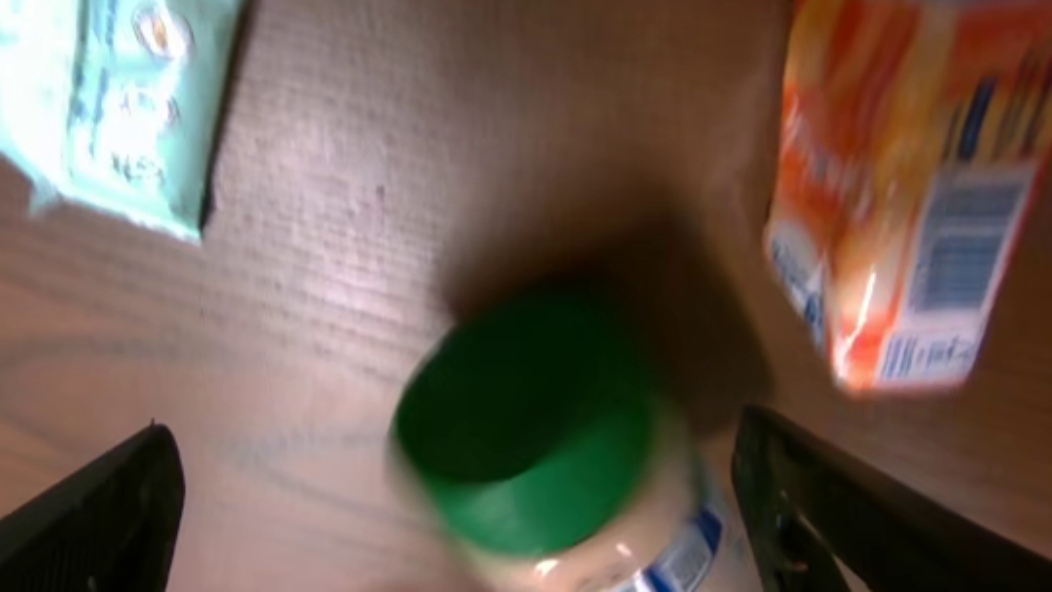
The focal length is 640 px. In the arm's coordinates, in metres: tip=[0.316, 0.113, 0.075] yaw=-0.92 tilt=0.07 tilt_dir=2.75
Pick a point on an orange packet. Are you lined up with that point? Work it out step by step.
Orange packet: pixel (928, 75)
Where the gripper would land: (465, 221)
Offset right in the image ≈ 0.072 m
Offset up in the image ≈ 0.053 m
Image right, in the arm's axes = (cos(yaw), sin(yaw)) = (cos(-0.92), sin(-0.92)) = (0.606, -0.796)
Image up, in the arm's axes = (-sin(yaw), cos(yaw)) = (0.796, 0.606)
Move = offset right × image right + offset up × image up = 0.072 × (0.606, -0.796) + 0.053 × (0.796, 0.606) = (0.086, -0.025) m
New position = tip + move = (0.316, 0.113) + (0.086, -0.025) = (0.402, 0.088) m
Length of the move = √(0.086² + (-0.025)²) = 0.090 m
Lined up (within 0.02 m)? 0.090 ≥ 0.02, so no
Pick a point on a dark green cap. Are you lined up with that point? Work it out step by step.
Dark green cap: pixel (524, 424)
Where the gripper would land: (465, 221)
Offset right in the image ≈ 0.015 m
Offset up in the image ≈ -0.020 m
Image right, in the arm's axes = (cos(yaw), sin(yaw)) = (cos(-0.92), sin(-0.92)) = (0.606, -0.796)
Image up, in the arm's axes = (-sin(yaw), cos(yaw)) = (0.796, 0.606)
Move = offset right × image right + offset up × image up = 0.015 × (0.606, -0.796) + (-0.020) × (0.796, 0.606) = (-0.007, -0.024) m
New position = tip + move = (0.316, 0.113) + (-0.007, -0.024) = (0.309, 0.089) m
Length of the move = √((-0.007)² + (-0.024)²) = 0.025 m
Lined up (within 0.02 m)? 0.025 ≥ 0.02, so no
